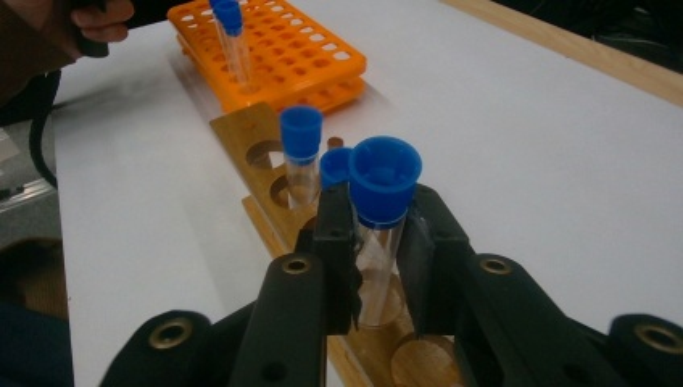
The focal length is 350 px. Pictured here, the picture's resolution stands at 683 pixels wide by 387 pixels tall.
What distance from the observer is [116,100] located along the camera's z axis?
0.371 meters

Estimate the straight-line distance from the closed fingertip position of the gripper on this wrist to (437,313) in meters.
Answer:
0.042

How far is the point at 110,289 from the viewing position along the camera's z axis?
8.91 inches

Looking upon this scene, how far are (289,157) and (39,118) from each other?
37.5cm

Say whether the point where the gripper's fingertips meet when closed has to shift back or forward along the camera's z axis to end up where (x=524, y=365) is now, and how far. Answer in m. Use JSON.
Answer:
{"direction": "back", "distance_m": 0.067}

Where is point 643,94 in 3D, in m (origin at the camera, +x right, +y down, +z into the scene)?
(0.287, -0.093, 0.329)

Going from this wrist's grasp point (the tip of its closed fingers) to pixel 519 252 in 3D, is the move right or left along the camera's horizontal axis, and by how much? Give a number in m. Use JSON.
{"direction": "right", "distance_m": 0.108}

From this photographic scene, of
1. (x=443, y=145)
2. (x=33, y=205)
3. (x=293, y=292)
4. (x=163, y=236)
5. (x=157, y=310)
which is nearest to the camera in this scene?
(x=293, y=292)

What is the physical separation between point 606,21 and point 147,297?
2.125 meters

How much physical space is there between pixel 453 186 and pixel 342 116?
0.126 metres

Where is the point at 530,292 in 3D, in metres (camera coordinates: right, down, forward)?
(0.033, 0.017, 0.060)

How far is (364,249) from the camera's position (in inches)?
3.30

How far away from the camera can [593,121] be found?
1.008 ft

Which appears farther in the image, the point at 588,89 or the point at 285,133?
the point at 588,89

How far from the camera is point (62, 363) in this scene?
8.20 inches

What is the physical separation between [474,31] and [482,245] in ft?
1.030

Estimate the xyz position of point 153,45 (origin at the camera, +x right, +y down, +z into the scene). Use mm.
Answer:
(-242, -190, 449)

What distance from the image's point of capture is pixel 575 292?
20.8cm

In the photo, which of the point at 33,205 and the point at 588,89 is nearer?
the point at 588,89

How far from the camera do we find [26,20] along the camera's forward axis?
28.3cm

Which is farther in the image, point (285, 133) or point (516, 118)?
point (516, 118)

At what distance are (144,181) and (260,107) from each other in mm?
150

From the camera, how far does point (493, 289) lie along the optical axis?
2.42 inches

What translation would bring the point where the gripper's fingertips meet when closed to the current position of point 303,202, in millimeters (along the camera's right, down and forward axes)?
(-25, -3, 39)

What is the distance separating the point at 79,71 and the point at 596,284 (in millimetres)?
550

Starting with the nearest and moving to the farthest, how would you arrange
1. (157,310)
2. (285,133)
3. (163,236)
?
1. (285,133)
2. (157,310)
3. (163,236)

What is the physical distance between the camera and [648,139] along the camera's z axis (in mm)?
289
